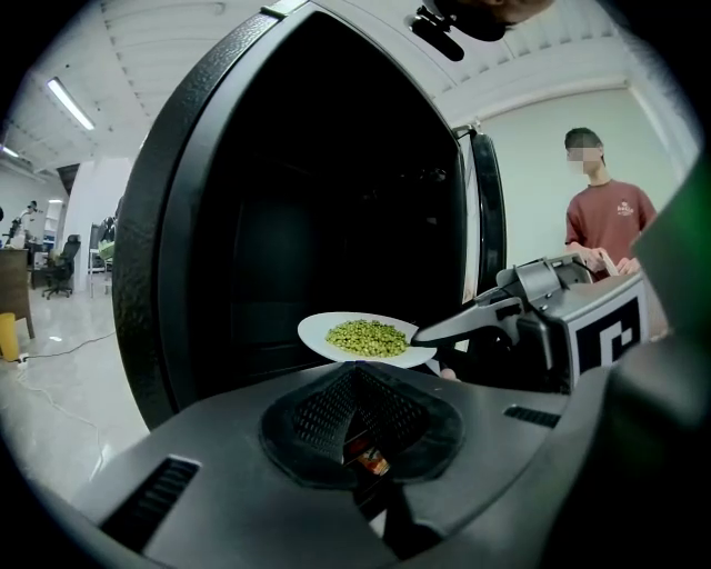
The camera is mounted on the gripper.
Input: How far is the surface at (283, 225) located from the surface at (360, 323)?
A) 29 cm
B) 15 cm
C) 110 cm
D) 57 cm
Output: A
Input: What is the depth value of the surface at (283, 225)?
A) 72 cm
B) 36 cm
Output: B
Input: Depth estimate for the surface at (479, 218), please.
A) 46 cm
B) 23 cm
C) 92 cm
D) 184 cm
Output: B
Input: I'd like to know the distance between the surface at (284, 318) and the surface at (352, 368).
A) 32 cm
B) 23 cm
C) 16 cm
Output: A
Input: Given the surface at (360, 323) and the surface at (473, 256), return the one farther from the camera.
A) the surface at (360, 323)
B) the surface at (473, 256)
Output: B
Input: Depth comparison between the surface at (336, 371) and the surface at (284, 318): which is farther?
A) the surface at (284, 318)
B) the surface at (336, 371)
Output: A
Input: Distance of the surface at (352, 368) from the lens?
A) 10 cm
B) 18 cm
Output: A
